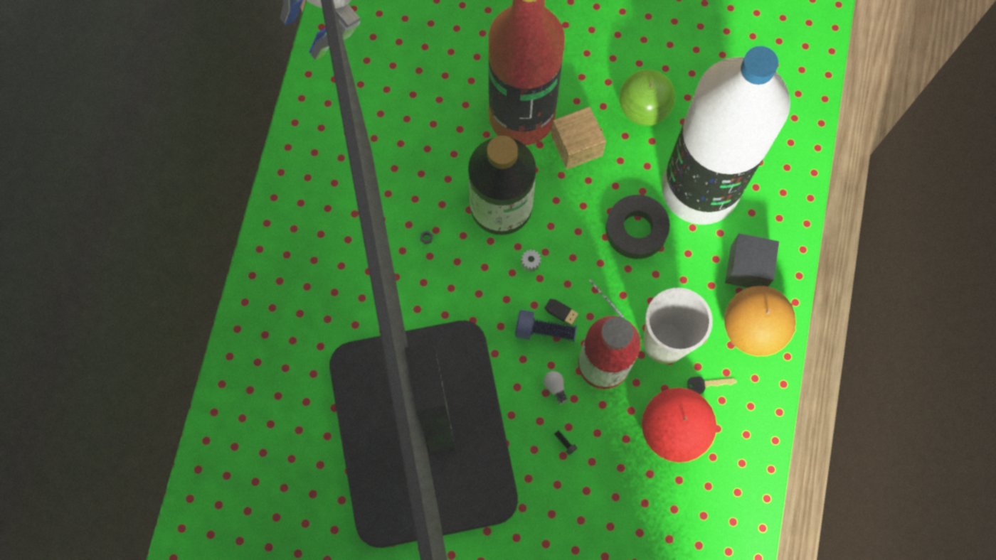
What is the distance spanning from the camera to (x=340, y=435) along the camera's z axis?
1.24 m

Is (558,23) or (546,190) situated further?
(546,190)

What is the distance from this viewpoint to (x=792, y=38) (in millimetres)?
1381

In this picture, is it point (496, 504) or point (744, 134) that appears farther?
point (496, 504)

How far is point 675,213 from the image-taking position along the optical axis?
4.326ft

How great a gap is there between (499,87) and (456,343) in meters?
0.27

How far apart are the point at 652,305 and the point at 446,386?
0.24m

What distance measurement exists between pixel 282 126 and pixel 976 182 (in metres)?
0.87

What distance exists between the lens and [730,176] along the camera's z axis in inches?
46.28

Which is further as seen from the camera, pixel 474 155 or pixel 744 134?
pixel 474 155

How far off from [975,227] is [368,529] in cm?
83.9

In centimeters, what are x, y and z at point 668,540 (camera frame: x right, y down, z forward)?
(17.6, 26.9, 122.2)

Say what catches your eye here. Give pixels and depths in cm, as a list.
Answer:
- gear [532, 257]: 129.4 cm
- monitor [366, 400]: 125.0 cm

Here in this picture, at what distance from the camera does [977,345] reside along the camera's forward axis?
1.39 metres

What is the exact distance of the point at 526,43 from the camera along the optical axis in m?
1.14

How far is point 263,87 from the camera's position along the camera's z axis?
1895 mm

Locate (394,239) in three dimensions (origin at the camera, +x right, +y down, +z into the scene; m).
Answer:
(-0.114, -0.044, 1.310)

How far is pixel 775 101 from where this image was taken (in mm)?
1072
